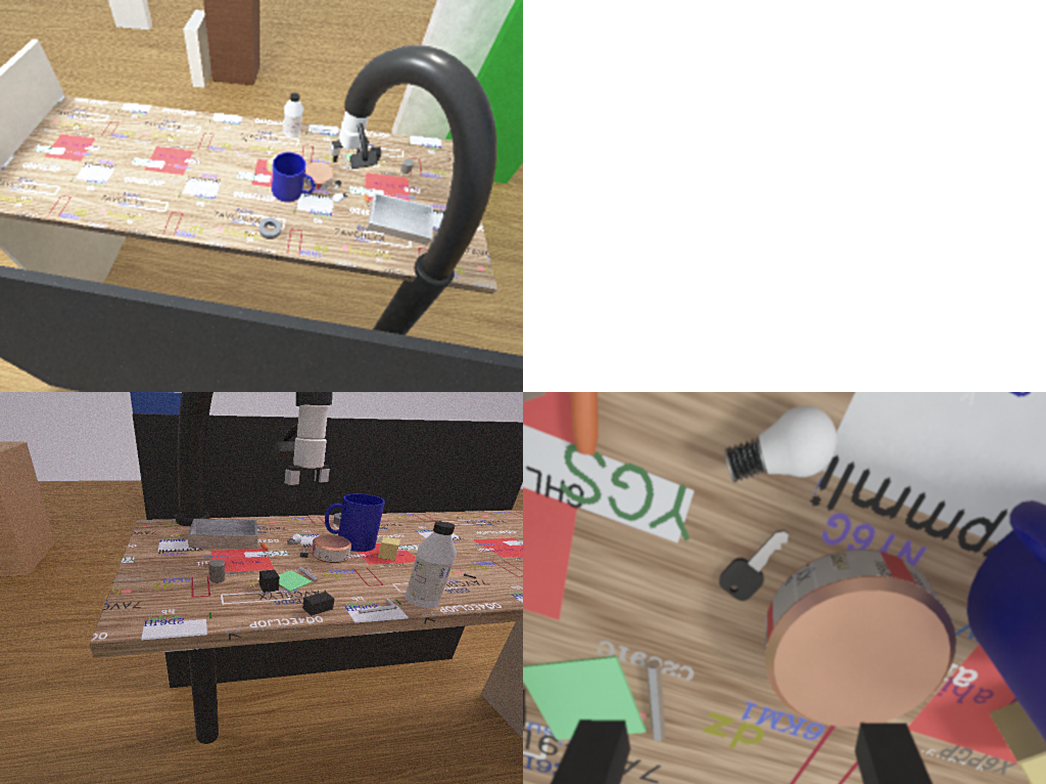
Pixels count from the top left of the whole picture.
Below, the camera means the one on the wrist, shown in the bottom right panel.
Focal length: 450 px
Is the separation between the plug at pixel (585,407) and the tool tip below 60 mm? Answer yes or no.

No.

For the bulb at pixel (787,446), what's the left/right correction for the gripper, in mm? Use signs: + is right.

15

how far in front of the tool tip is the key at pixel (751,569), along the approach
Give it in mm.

117

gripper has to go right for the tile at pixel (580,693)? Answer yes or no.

No.

